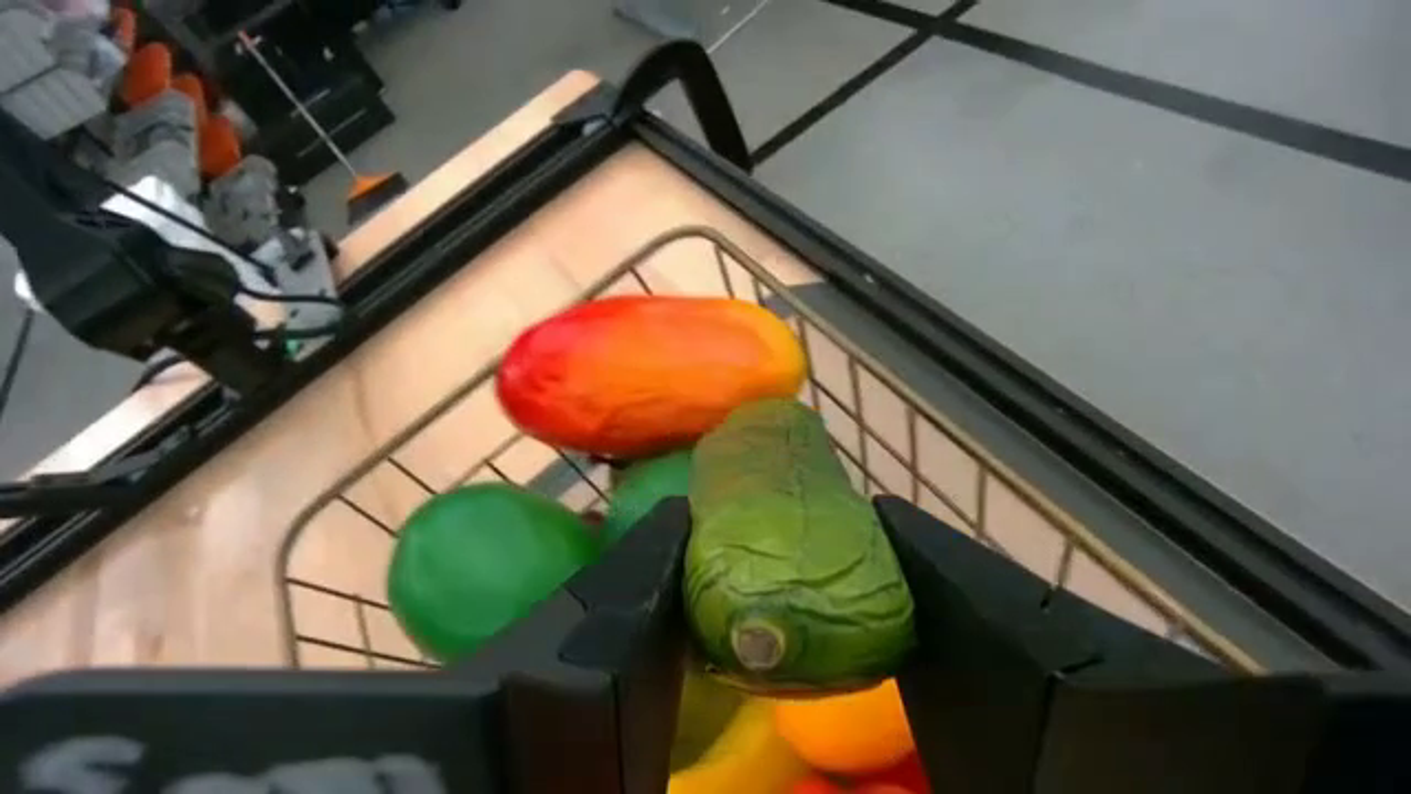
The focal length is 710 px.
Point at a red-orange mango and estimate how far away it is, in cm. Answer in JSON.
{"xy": [651, 369], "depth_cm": 24.0}
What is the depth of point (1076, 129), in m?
1.603
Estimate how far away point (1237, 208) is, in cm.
132.5
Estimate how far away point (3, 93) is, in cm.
186.5
